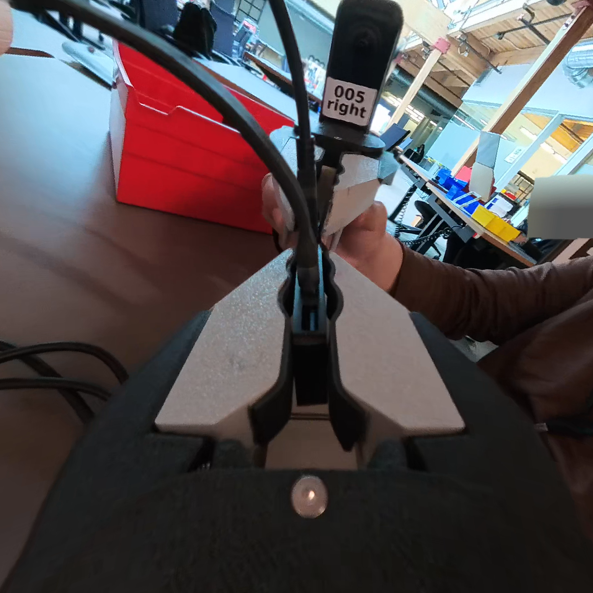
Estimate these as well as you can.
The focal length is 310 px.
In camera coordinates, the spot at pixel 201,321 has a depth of 9.3 cm.
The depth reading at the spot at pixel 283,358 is 8.0 cm.
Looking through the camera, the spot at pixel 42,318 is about 18.0 cm away.
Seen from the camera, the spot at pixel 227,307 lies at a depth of 9.8 cm.
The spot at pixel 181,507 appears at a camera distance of 5.2 cm.
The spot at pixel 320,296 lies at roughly 10.2 cm from the camera.
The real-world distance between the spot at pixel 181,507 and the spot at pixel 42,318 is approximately 17.9 cm.
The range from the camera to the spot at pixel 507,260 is 204.4 cm.
